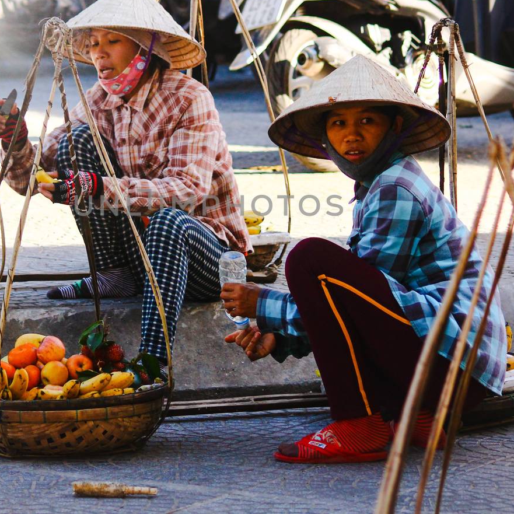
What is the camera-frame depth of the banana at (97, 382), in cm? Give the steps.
Opposite edges: (79, 392), (111, 377)
True size across the line of sight ≈ 7.9 cm
Apparent size = √((111 − 79)² + (392 − 377)²) = 35 px
Focal length ≈ 2100 px
Depth = focal length × true size / apparent size = 2100 × 7.9 / 35 = 474.0 cm
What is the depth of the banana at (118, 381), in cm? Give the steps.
Opposite edges: (103, 388), (132, 384)
True size across the line of sight ≈ 6.7 cm
Apparent size = √((132 − 103)² + (388 − 384)²) = 29 px
Depth = focal length × true size / apparent size = 2100 × 6.7 / 29 = 485.2 cm
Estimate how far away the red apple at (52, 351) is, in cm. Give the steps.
Opposite edges: (36, 349), (65, 349)
True size across the line of sight ≈ 6.9 cm
Apparent size = 65 − 36 = 29 px
Depth = focal length × true size / apparent size = 2100 × 6.9 / 29 = 499.7 cm
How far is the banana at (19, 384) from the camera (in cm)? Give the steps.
Opposite edges: (25, 369), (13, 399)
True size across the line of sight ≈ 7.2 cm
Apparent size = √((25 − 13)² + (399 − 369)²) = 32 px
Depth = focal length × true size / apparent size = 2100 × 7.2 / 32 = 472.5 cm
